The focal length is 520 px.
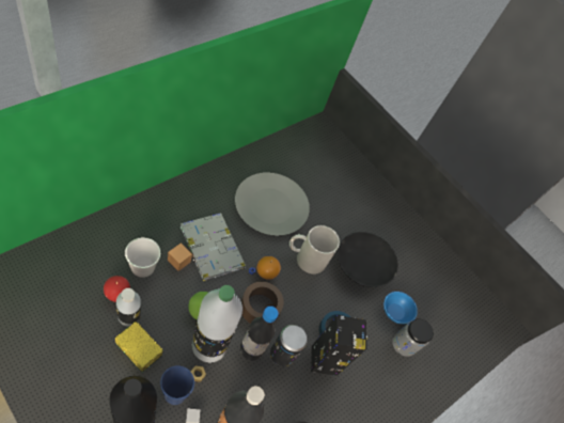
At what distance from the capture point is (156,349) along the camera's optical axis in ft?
3.928

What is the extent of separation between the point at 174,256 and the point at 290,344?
15.01 inches

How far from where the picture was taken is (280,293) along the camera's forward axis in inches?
52.98

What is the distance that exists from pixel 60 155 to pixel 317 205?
75.5cm

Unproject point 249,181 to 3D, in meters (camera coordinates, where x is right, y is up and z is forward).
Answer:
(-0.098, 0.090, 1.569)

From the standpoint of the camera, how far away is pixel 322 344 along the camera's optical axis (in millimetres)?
1243

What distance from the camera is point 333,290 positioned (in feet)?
4.737

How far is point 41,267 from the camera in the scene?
1282 millimetres

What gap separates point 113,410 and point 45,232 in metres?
0.606

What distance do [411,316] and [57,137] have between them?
99.8cm

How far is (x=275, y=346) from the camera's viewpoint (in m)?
1.246

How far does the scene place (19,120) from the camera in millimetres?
1012

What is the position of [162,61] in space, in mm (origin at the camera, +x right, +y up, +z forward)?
(-262, 327, 1161)

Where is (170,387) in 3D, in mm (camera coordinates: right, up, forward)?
(-261, -412, 1187)

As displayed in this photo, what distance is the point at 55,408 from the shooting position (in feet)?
3.624

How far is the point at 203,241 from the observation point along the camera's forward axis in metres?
1.415
